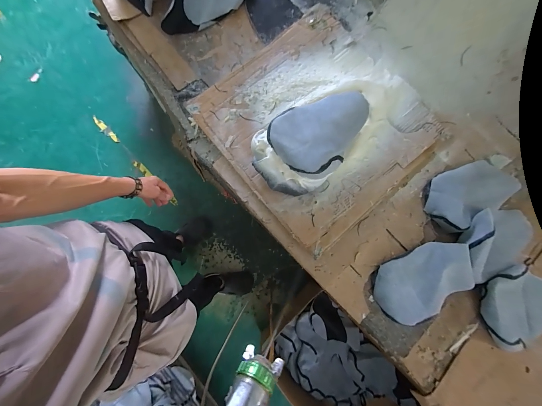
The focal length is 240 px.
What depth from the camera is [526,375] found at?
2.230 feet

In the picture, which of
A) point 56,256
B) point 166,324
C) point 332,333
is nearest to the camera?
point 56,256

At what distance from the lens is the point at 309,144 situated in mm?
539

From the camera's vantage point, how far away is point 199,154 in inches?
29.04

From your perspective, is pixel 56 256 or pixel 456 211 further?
pixel 456 211

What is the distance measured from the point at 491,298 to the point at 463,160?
0.39 m

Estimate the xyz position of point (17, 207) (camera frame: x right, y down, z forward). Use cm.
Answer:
(-37.3, 0.6, 34.8)

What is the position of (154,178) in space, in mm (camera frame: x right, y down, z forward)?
(-312, -65, 634)

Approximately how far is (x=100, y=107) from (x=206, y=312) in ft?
4.79

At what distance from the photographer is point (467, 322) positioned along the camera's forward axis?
685 mm

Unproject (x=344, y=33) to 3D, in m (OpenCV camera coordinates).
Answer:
(0.233, -0.537, 0.748)

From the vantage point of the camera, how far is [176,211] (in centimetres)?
138.9

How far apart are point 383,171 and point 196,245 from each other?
1066 mm

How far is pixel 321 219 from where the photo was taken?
2.101ft

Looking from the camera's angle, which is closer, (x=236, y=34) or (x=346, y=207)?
(x=346, y=207)

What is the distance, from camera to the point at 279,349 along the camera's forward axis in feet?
3.81

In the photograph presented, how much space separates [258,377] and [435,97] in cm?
94.1

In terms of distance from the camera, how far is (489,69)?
68.0cm

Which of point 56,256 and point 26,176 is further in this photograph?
point 26,176

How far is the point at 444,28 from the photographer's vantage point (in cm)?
68.7

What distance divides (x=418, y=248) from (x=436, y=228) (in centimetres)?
10.3

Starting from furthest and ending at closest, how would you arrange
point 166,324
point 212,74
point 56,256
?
point 212,74
point 166,324
point 56,256

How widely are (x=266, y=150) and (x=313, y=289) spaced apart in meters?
0.89
